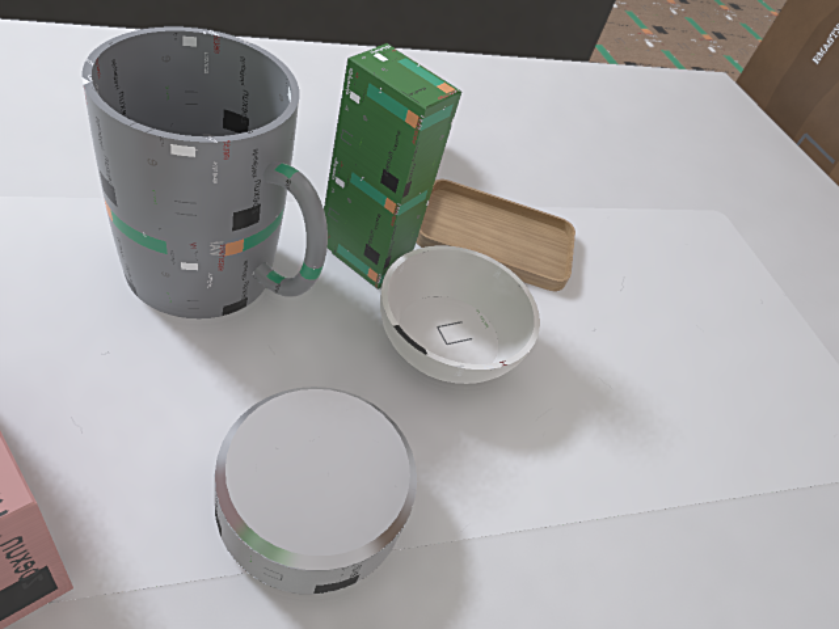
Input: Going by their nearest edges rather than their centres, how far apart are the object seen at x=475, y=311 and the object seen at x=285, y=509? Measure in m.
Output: 0.04
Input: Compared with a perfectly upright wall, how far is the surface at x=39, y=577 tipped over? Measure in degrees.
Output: 0
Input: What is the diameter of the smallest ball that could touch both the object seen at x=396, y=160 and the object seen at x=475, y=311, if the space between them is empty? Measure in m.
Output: 0.01
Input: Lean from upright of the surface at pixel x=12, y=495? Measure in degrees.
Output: 90
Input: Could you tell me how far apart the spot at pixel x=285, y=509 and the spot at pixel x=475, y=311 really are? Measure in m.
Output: 0.18
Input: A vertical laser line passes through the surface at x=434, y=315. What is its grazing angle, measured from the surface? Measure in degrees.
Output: 90
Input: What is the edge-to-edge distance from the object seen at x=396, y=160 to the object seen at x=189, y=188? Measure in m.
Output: 0.03
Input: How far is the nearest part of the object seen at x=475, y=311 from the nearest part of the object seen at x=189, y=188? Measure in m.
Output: 0.04
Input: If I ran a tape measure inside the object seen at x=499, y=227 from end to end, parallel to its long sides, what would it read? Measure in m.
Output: 0.10
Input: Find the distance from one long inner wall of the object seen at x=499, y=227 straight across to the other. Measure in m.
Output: 0.06
